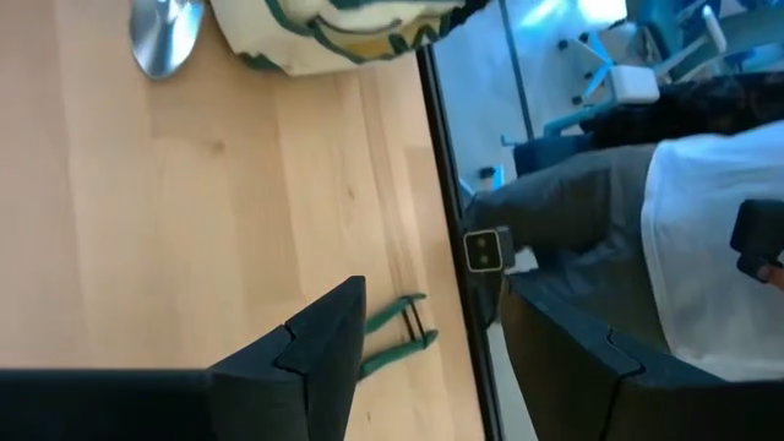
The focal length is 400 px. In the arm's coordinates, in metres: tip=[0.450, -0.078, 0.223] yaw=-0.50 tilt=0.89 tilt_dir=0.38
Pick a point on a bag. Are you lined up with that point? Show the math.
Bag: at (331, 30)
Going straight down, the gripper lands at: (215, 323)
Offset right in the image ≈ 0.024 m
Offset up in the image ≈ 0.188 m
Image right, in the arm's axes = (cos(yaw), sin(yaw)) = (cos(-0.50), sin(-0.50)) = (0.878, -0.479)
Image up, in the arm's axes = (-sin(yaw), cos(yaw)) = (0.479, 0.878)
Move = offset right · image right + offset up · image up = 0.024 · (0.878, -0.479) + 0.188 · (0.479, 0.878) = (0.111, 0.154) m
Target = tip + move = (0.450, -0.078) + (0.111, 0.154) = (0.561, 0.076) m
Length of the move = √(0.111² + 0.154²) = 0.190 m
Lined up (within 0.02 m)? 0.190 ≥ 0.02, so no
